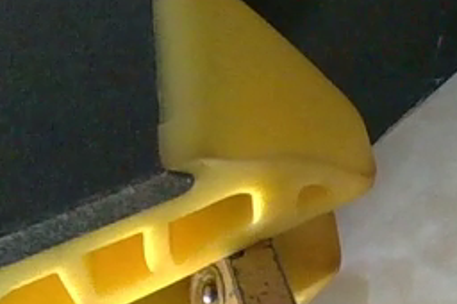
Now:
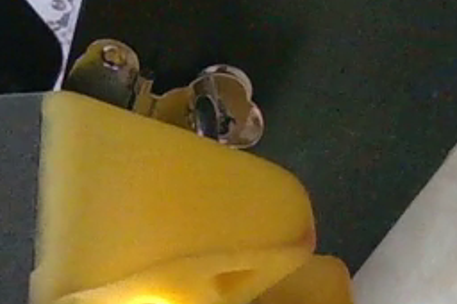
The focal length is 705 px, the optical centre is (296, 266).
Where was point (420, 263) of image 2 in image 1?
[382, 207]
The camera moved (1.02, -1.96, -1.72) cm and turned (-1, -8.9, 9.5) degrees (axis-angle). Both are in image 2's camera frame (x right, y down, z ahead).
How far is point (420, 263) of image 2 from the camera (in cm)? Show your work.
Same point in image 1: (382, 207)
Lens distortion: small
Corrected for the turn = (382, 207) rotated by (1, 8.9, -9.5) degrees = (483, 170)
Disparity in y = 170 - 263 = -93 px
Pixels from centre = 170 - 266 = -96 px
Depth = (focal length * move down - pixels from centre * move ahead) / disparity = (705 * (-1.96) - (-96) * (-1.72)) / (-93) = (-1381.8 - 165.12) / (-93) = -1546.92 / (-93) = 16.6 cm
